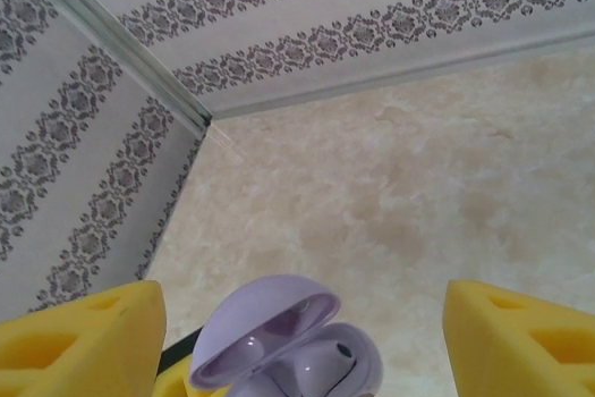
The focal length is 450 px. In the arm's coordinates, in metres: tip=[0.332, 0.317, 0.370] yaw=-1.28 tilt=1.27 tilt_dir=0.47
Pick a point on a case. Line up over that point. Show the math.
Case: pixel (313, 368)
Where the gripper would land: (381, 357)
Gap right in the picture ≈ -0.015 m
Gap up in the picture ≈ -0.003 m
Picture right, in the arm's axes = (cos(yaw), sin(yaw)) = (cos(-1.28), sin(-1.28)) = (0.287, -0.958)
Picture up, in the arm's axes = (-sin(yaw), cos(yaw)) = (0.958, 0.287)
Move = gap right × picture right + gap up × picture up = -0.015 × (0.287, -0.958) + (-0.003) × (0.958, 0.287) = (-0.007, 0.014) m
Goal = tip + move = (0.332, 0.317) + (-0.007, 0.014) = (0.325, 0.331) m
Length of the move = √((-0.007)² + 0.014²) = 0.016 m
Lined up already (within 0.02 m)? 0.016 < 0.02, so yes
